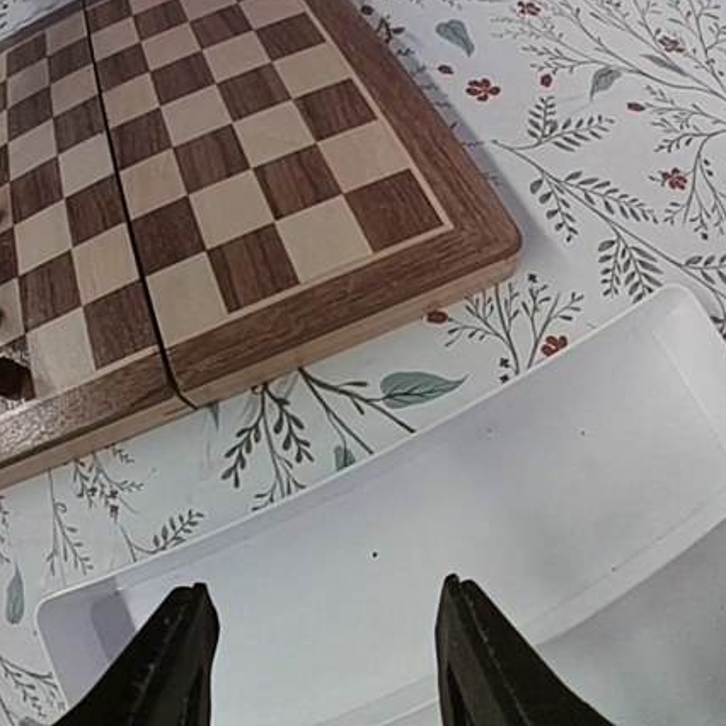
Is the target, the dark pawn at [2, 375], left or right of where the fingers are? left
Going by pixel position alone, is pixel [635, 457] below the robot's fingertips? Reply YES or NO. NO
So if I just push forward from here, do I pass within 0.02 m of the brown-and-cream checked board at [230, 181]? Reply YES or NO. NO
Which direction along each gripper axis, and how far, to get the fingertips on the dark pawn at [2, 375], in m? left: 0.127 m, down: 0.025 m and forward: 0.118 m
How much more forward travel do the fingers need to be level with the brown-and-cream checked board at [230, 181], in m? 0.180 m
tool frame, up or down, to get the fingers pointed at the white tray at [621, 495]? down
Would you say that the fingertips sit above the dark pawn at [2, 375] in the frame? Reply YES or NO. NO
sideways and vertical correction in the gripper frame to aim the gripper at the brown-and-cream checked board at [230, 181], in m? left: 0.036 m and up: 0.035 m
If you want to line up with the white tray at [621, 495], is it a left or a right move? right
